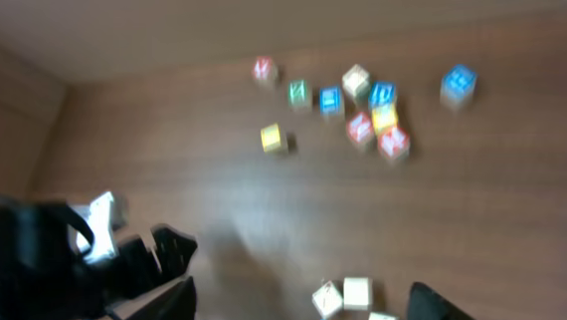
A horizontal scan of the image sees the airplane cube near <360, 131> before the animal cube near <458, 83>. At which edge, right or left, does the scan finish?
right

Which way, left or right in the camera's view, would the animal cube near <458, 83> move if kicked on the side turned toward the airplane cube near <360, 131>?
right

